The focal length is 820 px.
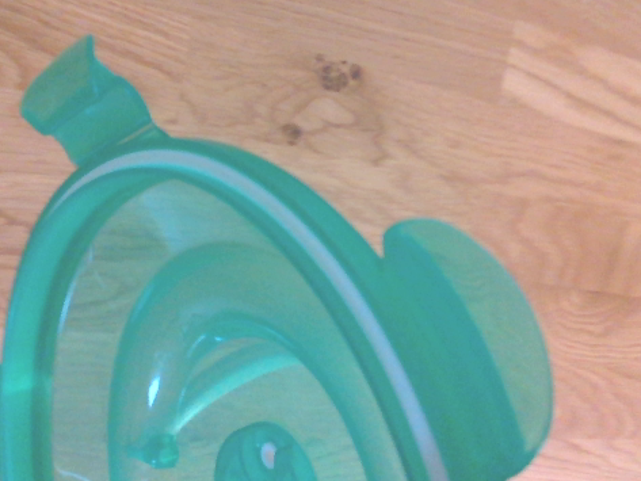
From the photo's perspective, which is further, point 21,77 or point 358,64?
point 358,64

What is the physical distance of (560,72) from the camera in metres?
0.53

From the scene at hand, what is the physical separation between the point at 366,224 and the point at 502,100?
0.12 metres

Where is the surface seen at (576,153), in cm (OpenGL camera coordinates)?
(16.7, 5.7, -54.6)

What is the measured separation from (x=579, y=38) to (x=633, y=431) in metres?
0.29

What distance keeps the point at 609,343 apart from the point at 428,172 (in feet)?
0.67

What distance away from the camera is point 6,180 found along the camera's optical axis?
0.36 m

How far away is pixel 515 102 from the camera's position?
51.1cm

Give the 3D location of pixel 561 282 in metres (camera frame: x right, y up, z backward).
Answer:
(0.159, -0.027, -0.556)

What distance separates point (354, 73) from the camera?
1.465 feet

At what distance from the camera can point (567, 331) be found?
22.22 inches

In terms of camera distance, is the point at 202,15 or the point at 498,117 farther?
the point at 498,117

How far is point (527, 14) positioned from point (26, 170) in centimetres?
31.5

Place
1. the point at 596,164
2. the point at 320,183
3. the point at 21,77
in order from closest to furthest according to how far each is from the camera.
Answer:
the point at 21,77 < the point at 320,183 < the point at 596,164

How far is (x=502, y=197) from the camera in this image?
0.52 metres

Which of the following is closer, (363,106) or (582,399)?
(363,106)

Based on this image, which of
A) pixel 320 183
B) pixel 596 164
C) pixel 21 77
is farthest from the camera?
pixel 596 164

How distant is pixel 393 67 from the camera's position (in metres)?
0.46

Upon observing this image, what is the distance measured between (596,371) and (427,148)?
0.22 m

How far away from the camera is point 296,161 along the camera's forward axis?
433mm

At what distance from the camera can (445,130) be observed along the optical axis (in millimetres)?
486

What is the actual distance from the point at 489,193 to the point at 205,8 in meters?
0.21

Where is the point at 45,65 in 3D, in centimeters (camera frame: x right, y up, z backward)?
(-12.2, 7.8, -36.0)
